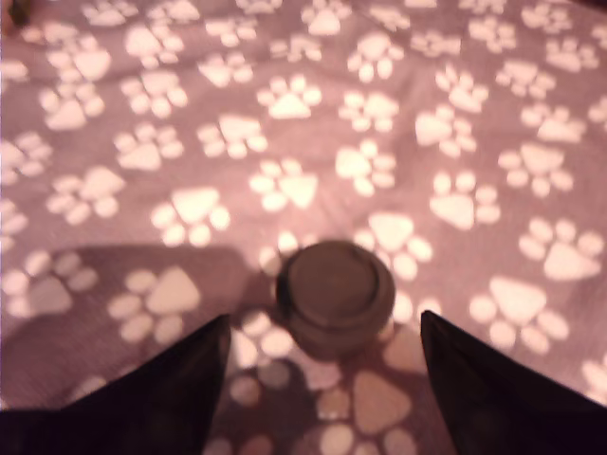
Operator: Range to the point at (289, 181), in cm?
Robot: It's 19.9 cm away.
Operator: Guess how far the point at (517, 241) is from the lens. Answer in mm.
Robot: Roughly 183 mm.
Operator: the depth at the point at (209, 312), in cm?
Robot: 16.2 cm.
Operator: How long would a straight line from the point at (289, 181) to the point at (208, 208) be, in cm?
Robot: They're about 3.9 cm apart.
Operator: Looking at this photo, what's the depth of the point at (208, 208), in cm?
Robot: Around 19.1 cm.
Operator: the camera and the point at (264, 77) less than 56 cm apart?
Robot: yep
